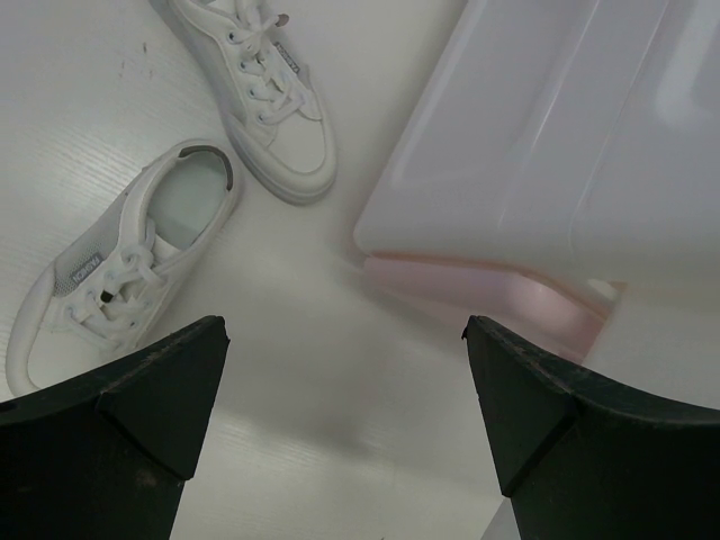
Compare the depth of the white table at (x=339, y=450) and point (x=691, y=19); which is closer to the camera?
Point (x=691, y=19).
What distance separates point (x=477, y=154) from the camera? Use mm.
~244 millimetres.
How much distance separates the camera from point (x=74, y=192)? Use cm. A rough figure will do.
~34 centimetres.
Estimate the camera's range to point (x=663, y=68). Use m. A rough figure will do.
~0.16 metres.
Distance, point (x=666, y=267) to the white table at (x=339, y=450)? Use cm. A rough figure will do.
~38 centimetres.
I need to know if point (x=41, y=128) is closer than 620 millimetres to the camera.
Yes.
